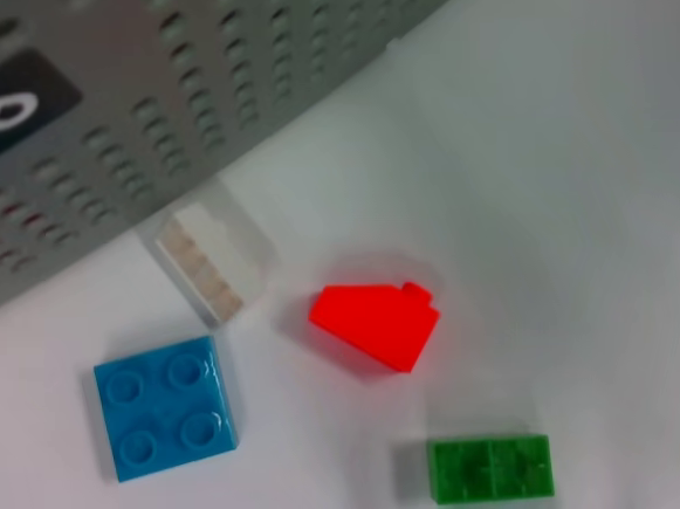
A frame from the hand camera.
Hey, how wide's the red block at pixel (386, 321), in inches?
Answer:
0.7 inches.
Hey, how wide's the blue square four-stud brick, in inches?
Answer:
1.2 inches.
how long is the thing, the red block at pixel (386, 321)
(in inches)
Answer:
1.1 inches.
